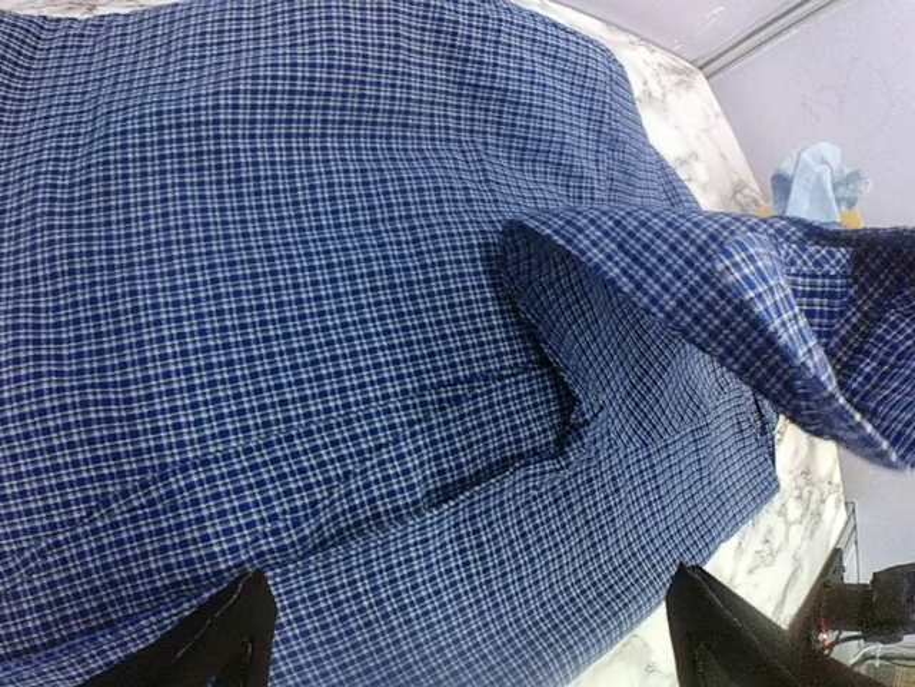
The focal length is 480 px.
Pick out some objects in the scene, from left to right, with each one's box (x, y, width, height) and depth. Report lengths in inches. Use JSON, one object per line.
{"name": "blue checkered shirt", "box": [0, 0, 915, 687], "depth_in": 8.9}
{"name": "light blue cloth", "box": [772, 142, 99, 80], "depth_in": 14.6}

